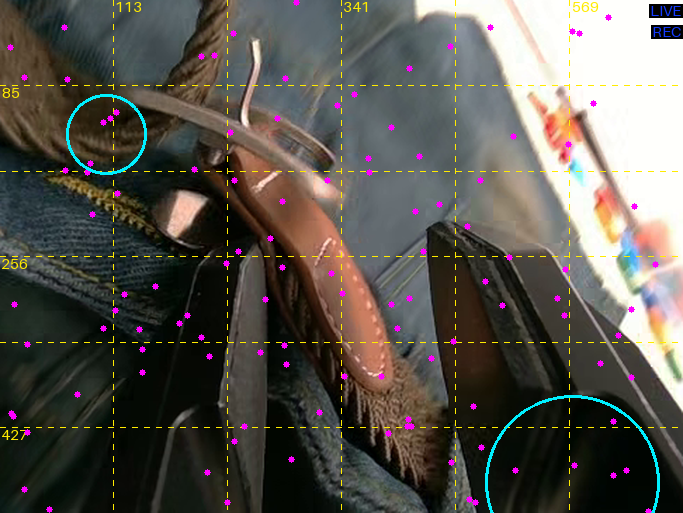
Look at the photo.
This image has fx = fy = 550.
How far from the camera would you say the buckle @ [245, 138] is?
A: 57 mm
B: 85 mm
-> B
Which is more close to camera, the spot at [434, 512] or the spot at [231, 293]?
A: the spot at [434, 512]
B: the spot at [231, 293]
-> B
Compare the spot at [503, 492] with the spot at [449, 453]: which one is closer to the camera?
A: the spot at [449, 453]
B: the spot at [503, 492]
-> B
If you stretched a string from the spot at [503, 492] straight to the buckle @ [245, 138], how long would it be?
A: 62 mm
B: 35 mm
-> A
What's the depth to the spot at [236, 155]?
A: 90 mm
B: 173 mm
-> A
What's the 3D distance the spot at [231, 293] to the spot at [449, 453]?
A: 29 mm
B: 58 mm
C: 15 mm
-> B
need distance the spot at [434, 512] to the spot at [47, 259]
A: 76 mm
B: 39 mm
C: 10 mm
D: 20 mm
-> A
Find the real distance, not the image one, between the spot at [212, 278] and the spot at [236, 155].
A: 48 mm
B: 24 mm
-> B
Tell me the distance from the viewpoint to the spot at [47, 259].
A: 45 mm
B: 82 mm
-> B
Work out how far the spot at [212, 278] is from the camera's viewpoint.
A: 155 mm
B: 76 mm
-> B
